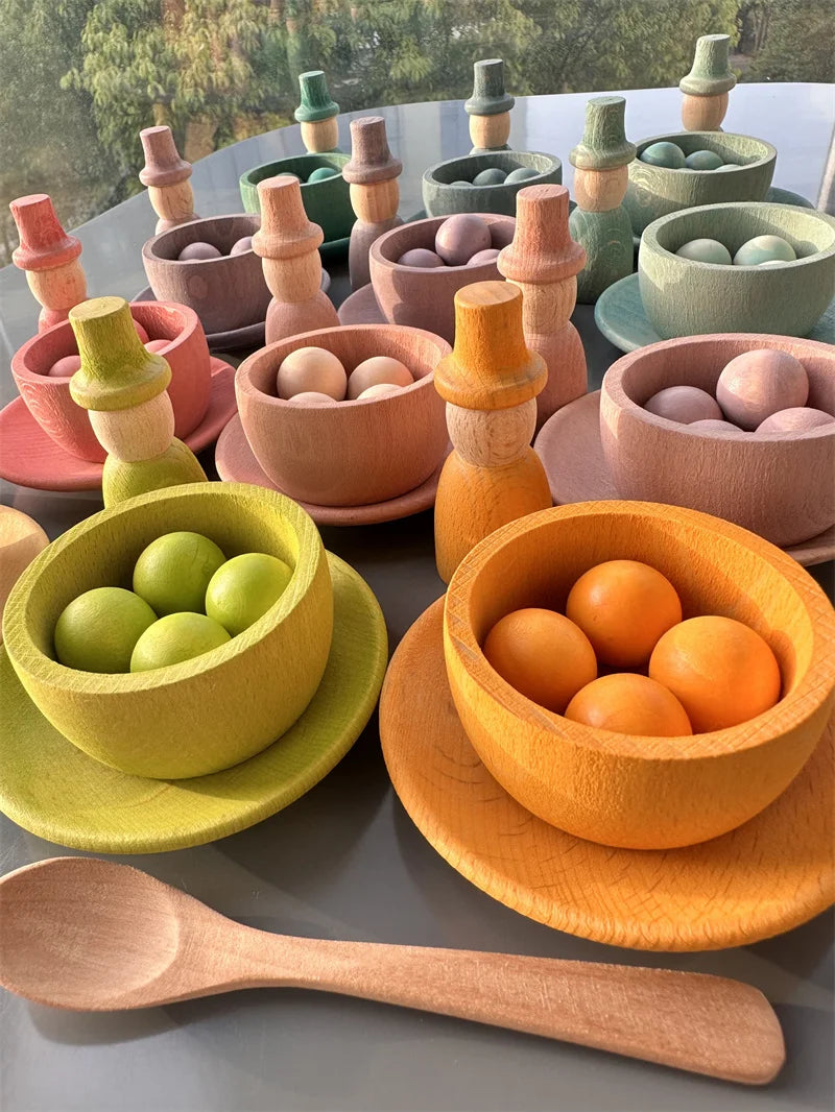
Can you tell if the orange wooden bowl at <347, 427> is more than 20 centimetres away from the camera? Answer yes or no.
Answer: Yes
Relative to the camera, is the pale pink wooden ball at <761, 386> farther off than the teal wooden bowl at <698, 184>? Answer yes or no.
Answer: No
distance camera the wooden peg doll at <486, 424>
Use cm. Tell me briefly.
Answer: It's roughly 34.3 centimetres from the lens.
What's farther from the viewpoint: the spot at pixel <252, 712> or the spot at pixel <768, 738>? Tell me briefly.
Answer: The spot at pixel <252, 712> is the more distant one.
Give me the depth of the spot at pixel <401, 919>. Use cm. Tell me briefly.
Answer: Estimated at 29.3 centimetres.
Could you work out the distance between the orange wooden bowl at <347, 427> and the pale pink wooden ball at <761, 386>? Use cm. Tell me briefly.
Answer: Just about 12.7 centimetres.
